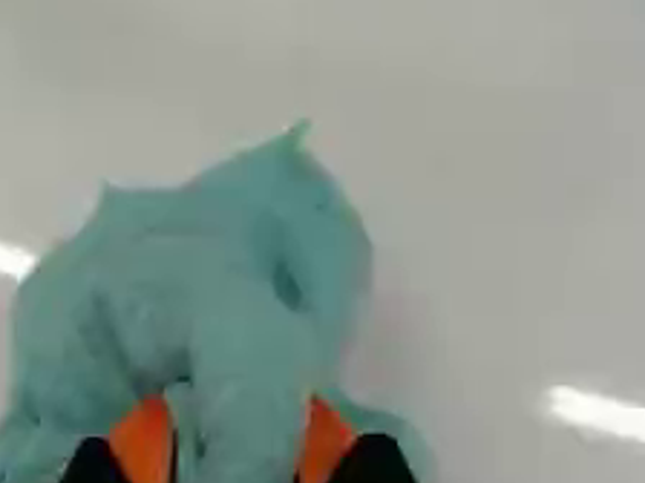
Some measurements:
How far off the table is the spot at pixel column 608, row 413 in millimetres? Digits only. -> 0
